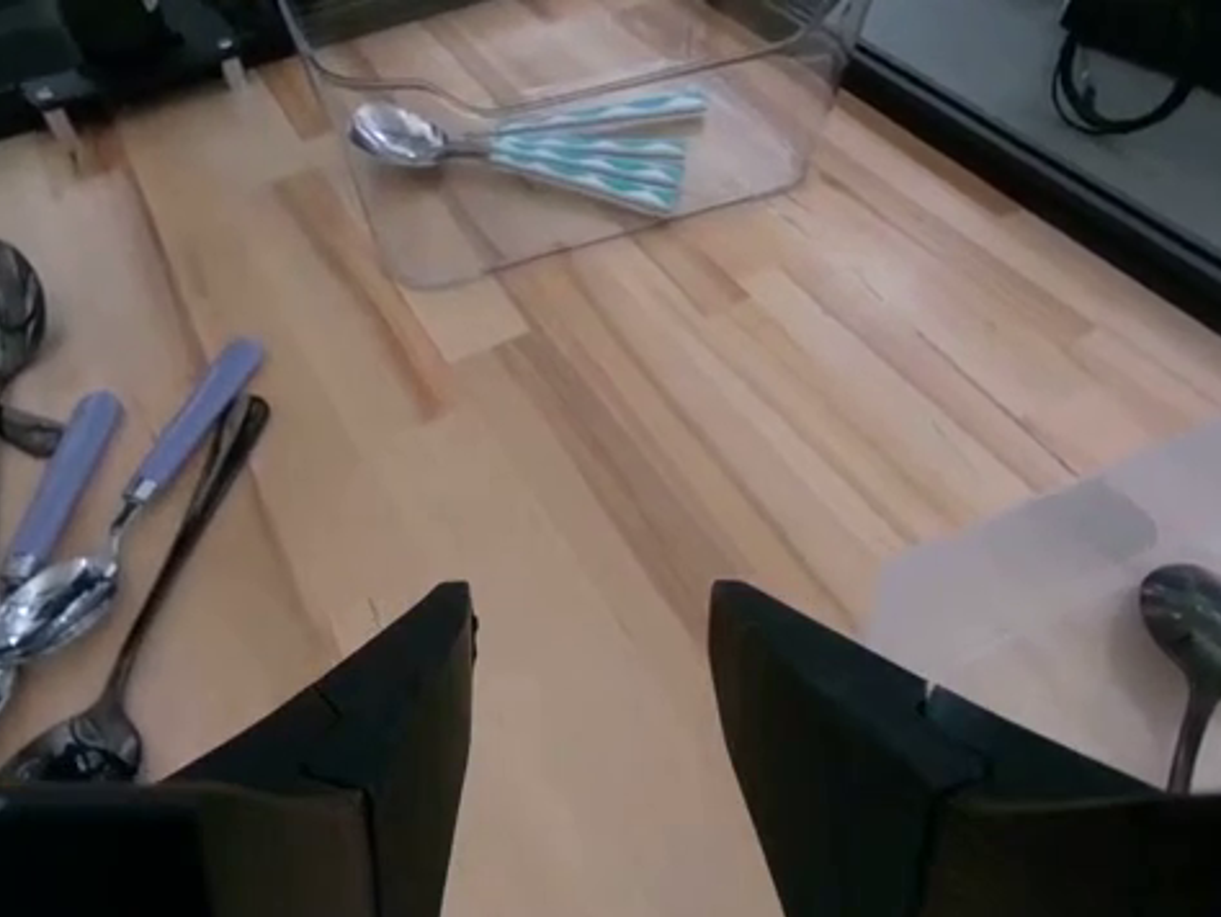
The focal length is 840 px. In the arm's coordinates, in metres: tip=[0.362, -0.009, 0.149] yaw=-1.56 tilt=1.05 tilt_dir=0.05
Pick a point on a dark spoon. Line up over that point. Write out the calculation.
Dark spoon: at (1199, 642)
Spot straight below the gripper: (599, 901)
Offset right in the image ~ 0.192 m
Offset up in the image ~ 0.069 m
Image right, in the arm's axes = (cos(yaw), sin(yaw)) = (cos(-1.56), sin(-1.56)) = (0.011, -1.000)
Image up, in the arm's axes = (-sin(yaw), cos(yaw)) = (1.000, 0.011)
Move = offset right * image right + offset up * image up = 0.192 * (0.011, -1.000) + 0.069 * (1.000, 0.011) = (0.071, -0.191) m
Goal = tip + move = (0.362, -0.009) + (0.071, -0.191) = (0.433, -0.200) m
Length of the move = sqrt(0.071**2 + (-0.191)**2) = 0.204 m
Lined up already (within 0.02 m)? 0.204 >= 0.02, so no
